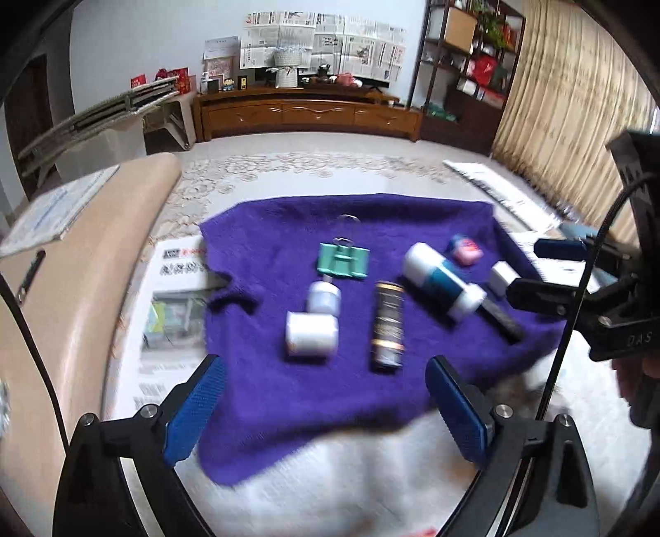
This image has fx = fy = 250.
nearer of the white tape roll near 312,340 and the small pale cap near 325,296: white tape roll
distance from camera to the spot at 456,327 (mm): 205
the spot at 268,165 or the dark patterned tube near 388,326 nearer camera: dark patterned tube near 388,326
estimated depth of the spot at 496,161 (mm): 2085
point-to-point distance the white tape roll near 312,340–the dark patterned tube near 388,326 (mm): 63
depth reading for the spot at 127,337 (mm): 170
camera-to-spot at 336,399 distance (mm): 132
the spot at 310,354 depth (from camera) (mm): 168
